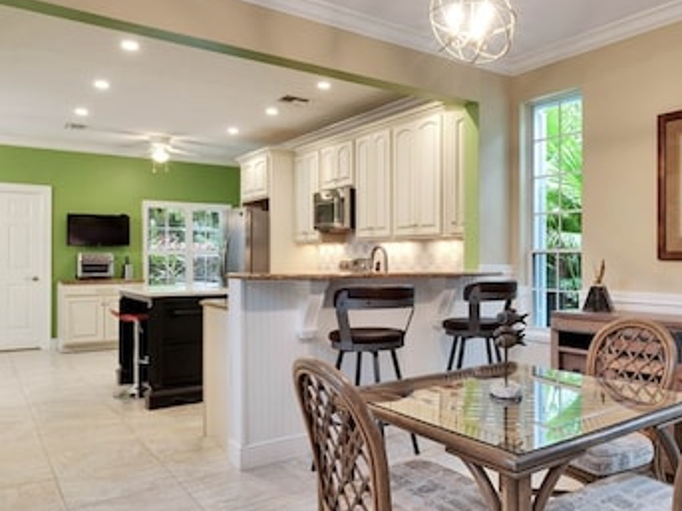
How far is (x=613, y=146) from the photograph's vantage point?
3640 mm

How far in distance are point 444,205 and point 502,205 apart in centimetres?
52

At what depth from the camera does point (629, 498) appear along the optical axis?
160cm

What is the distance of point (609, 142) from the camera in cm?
367

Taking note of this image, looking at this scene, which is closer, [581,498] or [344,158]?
[581,498]

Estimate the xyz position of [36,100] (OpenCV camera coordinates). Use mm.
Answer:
(-2844, -1496, 6238)

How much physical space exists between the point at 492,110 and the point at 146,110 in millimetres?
3730

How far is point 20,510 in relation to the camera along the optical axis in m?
3.10

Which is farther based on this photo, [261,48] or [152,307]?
[152,307]

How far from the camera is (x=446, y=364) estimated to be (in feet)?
13.6

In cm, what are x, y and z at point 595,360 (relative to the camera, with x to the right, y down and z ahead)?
(111, 46, 239)

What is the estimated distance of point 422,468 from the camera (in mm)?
1918

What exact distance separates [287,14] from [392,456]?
273cm

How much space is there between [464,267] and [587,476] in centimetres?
262

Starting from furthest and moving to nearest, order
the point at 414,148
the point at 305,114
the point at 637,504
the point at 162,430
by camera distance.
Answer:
the point at 305,114 → the point at 414,148 → the point at 162,430 → the point at 637,504

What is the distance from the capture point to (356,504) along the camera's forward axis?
162 centimetres

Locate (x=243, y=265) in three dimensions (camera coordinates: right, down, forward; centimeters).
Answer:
(-117, 13, 776)

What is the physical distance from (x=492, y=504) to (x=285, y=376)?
2.12m

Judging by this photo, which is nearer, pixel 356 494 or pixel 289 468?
pixel 356 494

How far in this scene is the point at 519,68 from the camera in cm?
437

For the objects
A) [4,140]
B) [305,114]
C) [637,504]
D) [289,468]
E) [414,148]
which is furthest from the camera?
[4,140]

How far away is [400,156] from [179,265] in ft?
15.9

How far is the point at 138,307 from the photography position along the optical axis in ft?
18.4
